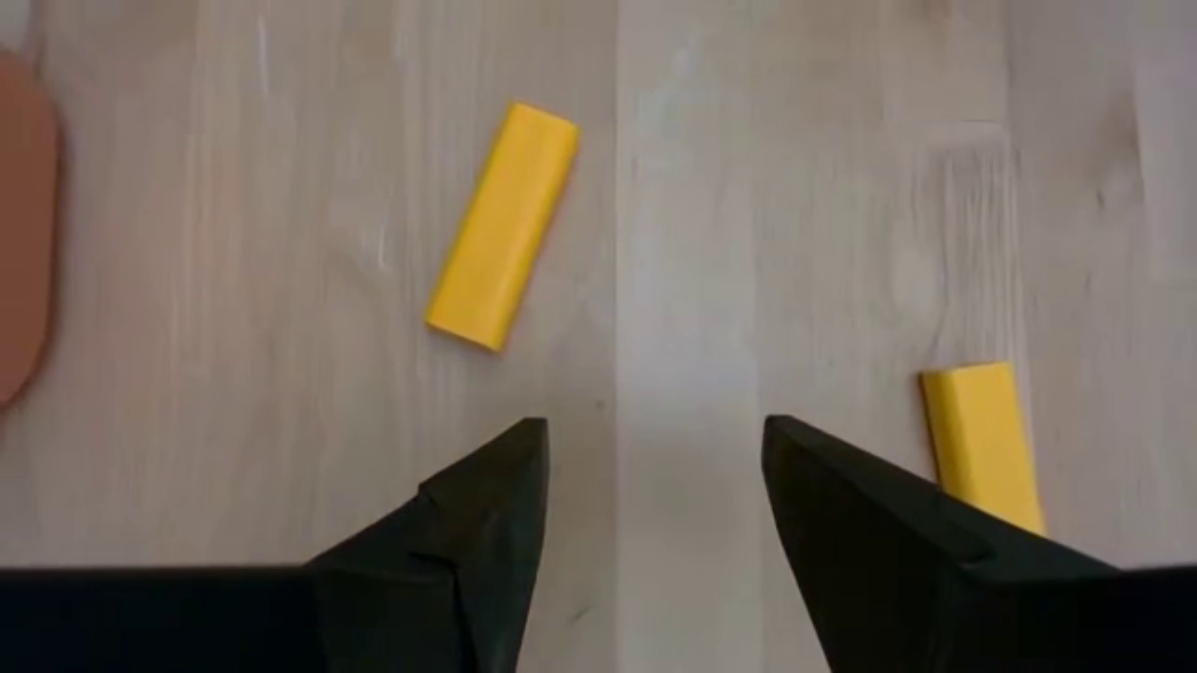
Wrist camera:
### Does the yellow block seen at column 489, row 270 fit in 4 cm of space side to side?
yes

### What's the depth of the yellow block seen at column 489, row 270 in this frame? [cm] Reply in plain English.
Along the camera's viewing axis, the yellow block seen at column 489, row 270 is 18.2 cm out.

### Give me the longest visible dimension of the yellow block seen at column 489, row 270. [cm] Reply in plain English.
Taking its longest dimension, the yellow block seen at column 489, row 270 measures about 7.4 cm.

